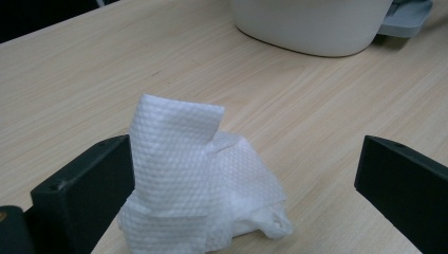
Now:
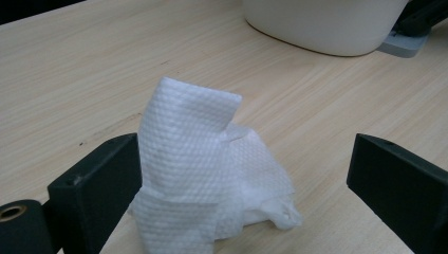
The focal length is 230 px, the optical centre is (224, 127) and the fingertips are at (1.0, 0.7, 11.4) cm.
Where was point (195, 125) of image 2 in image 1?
[179, 140]
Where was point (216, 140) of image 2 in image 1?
[202, 152]
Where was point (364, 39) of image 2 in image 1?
[352, 39]
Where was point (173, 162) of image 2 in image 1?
[158, 177]
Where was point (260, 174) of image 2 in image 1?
[250, 182]
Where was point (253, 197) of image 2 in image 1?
[242, 207]
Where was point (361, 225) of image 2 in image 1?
[354, 230]
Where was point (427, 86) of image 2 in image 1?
[418, 82]
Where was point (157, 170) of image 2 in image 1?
[143, 186]
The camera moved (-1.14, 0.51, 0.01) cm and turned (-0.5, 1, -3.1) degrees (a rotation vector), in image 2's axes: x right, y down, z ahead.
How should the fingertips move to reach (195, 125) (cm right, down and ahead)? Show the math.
In image 1: (179, 140)
Lens distortion: small
Without the rotation = (179, 140) rotated by (0.5, -1, 3.1) degrees = (174, 135)
Shift in x = 174 − 195 = -21 px
Pixels from centre = 174 − 224 = -50 px
Depth = (focal length × move right − pixels from centre × move ahead) ÷ shift = (230 × (-1.14) − (-50) × 0.01) ÷ (-21) = (-262.2 − (-0.5)) ÷ (-21) = -261.7 ÷ (-21) = 12.5 cm
Right of the camera = (x − centre x) × depth ÷ focal length = (195 − 224) × 12.5 ÷ 230 = -1.6 cm
Down from the camera = (y − centre y) × depth ÷ focal length = (125 − 127) × 12.5 ÷ 230 = -0.1 cm
Offset = (right, down, depth) − fingertips = (-1.6, -0.1, 12.5) − (1.0, 0.7, 11.4) = (-2.6, -0.8, 1.1) cm
If I closed now, would that point be between the fingertips? maybe
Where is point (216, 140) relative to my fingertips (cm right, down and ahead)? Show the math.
In image 1: (202, 152)
Lens distortion: small
Without the rotation = (202, 152) rotated by (0.5, -1, 3.1) degrees = (197, 149)
Shift in x = 197 − 216 = -19 px
Pixels from centre = 197 − 224 = -27 px
Depth = (focal length × move right − pixels from centre × move ahead) ÷ shift = (230 × (-1.14) − (-27) × 0.01) ÷ (-19) = (-262.2 − (-0.27)) ÷ (-19) = -261.93 ÷ (-19) = 13.8 cm
Right of the camera = (x − centre x) × depth ÷ focal length = (216 − 224) × 13.8 ÷ 230 = -0.5 cm
Down from the camera = (y − centre y) × depth ÷ focal length = (140 − 127) × 13.8 ÷ 230 = 0.8 cm
Offset = (right, down, depth) − fingertips = (-0.5, 0.8, 13.8) − (1.0, 0.7, 11.4) = (-1.5, 0.1, 2.4) cm
If I closed now, would that point be between the fingertips? no
